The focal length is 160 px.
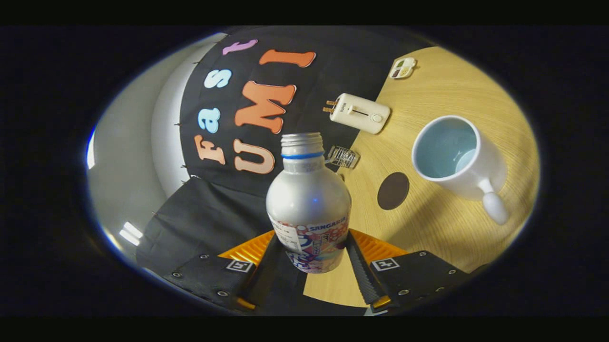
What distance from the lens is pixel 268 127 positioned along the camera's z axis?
917 mm

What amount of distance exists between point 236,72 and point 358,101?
2.518 ft

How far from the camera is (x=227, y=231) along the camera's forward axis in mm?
1205

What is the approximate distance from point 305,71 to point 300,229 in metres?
0.831

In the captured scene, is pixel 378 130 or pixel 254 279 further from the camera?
pixel 378 130

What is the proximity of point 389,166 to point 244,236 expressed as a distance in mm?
1335

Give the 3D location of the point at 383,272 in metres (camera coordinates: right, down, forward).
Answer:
(0.040, 0.059, 0.061)

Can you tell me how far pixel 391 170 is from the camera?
336mm

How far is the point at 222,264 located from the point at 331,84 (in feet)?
2.742

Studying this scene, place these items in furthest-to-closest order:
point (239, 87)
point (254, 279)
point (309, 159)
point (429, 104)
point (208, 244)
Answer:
point (208, 244), point (239, 87), point (429, 104), point (309, 159), point (254, 279)

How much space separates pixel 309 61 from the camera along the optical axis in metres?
0.555

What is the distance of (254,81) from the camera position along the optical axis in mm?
680

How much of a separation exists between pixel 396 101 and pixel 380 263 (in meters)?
0.478

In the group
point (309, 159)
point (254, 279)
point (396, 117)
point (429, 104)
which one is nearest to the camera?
point (254, 279)

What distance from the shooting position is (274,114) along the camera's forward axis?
32.90 inches

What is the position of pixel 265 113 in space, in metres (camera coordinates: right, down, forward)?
(-0.260, -0.440, 0.841)

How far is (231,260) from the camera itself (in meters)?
0.075

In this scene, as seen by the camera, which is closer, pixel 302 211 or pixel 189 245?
pixel 302 211

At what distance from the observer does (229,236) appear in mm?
1170

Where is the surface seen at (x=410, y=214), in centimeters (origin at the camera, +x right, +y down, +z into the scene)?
(18.0, 7.5, 22.7)

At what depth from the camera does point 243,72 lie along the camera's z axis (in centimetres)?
63.7

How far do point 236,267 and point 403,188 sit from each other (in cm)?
31.0

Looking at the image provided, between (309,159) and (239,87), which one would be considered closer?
(309,159)
